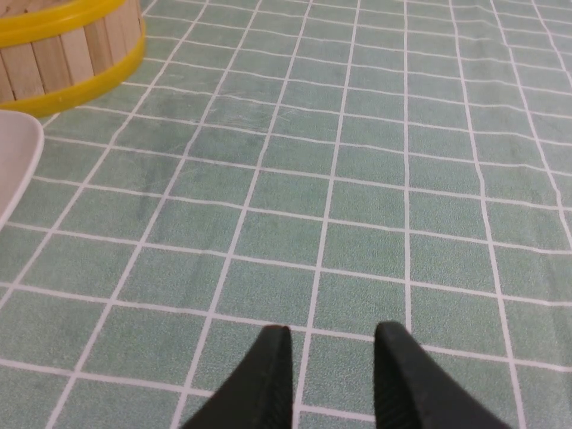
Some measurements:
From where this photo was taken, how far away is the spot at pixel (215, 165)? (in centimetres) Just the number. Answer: 35.3
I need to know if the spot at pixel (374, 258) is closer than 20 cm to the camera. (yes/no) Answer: no
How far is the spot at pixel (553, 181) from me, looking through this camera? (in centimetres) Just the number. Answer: 35.6
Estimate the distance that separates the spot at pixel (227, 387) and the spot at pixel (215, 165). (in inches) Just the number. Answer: 10.8
